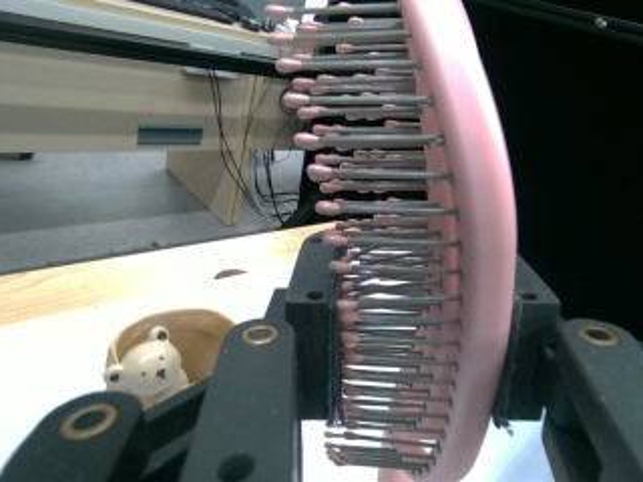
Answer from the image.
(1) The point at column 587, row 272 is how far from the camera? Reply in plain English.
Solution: It's 1.054 m away.
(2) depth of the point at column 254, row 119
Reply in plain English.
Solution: The camera is 1.609 m from the point at column 254, row 119.
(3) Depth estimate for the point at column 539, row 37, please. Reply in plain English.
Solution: I'd say 1.066 m.
